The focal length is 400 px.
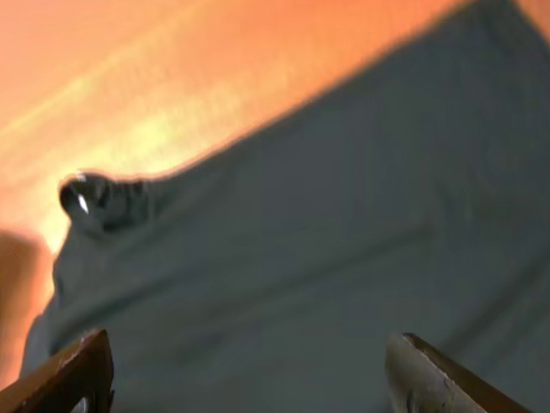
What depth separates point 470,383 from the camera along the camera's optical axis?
0.07 meters

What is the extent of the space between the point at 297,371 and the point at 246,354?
5.2 centimetres

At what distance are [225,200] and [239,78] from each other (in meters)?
0.14

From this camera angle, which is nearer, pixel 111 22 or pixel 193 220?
pixel 193 220

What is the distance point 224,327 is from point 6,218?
0.44 meters

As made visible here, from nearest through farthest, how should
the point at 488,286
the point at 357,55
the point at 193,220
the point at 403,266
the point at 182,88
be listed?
the point at 488,286
the point at 403,266
the point at 357,55
the point at 193,220
the point at 182,88

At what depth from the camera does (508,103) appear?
0.31 m

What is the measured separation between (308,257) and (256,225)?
6.4 cm

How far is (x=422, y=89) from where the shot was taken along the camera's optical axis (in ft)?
1.13

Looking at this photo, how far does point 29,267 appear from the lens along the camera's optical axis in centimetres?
55.2

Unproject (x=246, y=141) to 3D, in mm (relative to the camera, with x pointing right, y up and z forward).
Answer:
(-30, 68, 419)

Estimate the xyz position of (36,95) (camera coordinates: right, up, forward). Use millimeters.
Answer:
(-377, 175, 612)

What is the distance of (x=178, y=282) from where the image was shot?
0.42 metres

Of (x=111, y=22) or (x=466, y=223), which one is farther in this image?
(x=111, y=22)

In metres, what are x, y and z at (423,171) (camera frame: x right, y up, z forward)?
(0.120, 0.029, 0.331)

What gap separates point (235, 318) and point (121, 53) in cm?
40.1

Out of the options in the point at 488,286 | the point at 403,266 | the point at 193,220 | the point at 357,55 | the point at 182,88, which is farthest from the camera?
the point at 182,88

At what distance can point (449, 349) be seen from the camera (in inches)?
11.71

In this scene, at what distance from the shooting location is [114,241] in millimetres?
481

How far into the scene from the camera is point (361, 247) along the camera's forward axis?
34.2 centimetres

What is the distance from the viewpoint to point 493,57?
0.32 metres

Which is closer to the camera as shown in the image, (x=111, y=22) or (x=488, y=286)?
(x=488, y=286)

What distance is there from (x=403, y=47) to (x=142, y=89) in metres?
0.32
